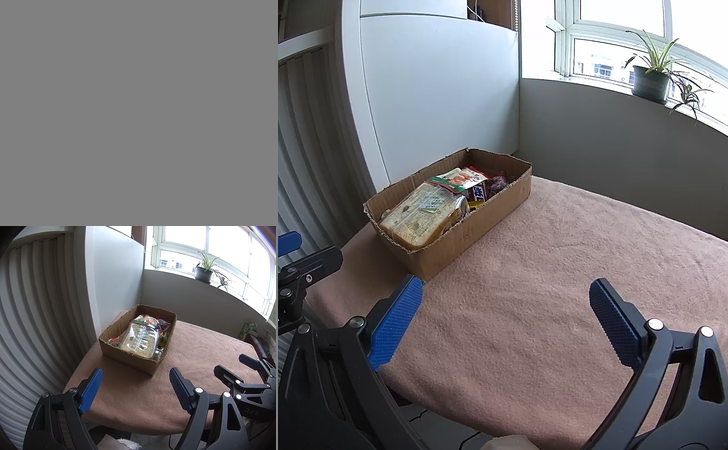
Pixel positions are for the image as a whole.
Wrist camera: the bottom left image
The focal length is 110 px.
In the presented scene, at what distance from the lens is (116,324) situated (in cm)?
31.9

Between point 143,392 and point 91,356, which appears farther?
point 91,356

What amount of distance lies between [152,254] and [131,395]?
1.560m

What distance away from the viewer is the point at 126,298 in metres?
0.534

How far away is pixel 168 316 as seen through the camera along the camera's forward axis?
39.4cm

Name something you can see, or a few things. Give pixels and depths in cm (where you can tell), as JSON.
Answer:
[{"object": "ribbed white panel", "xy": [34, 312]}, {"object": "open cardboard box", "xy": [110, 336], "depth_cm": 30.4}, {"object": "red-green packet", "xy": [146, 320], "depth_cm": 32.8}, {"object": "pink-brown cloth", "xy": [198, 350], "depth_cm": 32.3}, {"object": "potted plant", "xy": [205, 270], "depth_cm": 50.2}]

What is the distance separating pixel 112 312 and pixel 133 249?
15.44 inches

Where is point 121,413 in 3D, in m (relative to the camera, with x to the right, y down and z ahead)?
(-0.030, 0.147, 0.175)

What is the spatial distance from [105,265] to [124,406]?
0.391 metres

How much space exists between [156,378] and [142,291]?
0.757 meters

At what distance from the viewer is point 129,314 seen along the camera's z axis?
0.377m

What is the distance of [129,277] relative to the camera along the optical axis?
1.616ft

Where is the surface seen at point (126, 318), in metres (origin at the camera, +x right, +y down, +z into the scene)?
(-0.032, -0.075, 0.368)

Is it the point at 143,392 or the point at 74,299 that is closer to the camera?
the point at 143,392

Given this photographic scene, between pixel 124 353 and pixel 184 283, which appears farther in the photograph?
pixel 184 283

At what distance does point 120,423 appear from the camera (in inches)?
6.31

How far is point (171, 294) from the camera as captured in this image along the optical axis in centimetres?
75.7

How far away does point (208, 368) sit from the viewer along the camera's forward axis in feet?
0.858
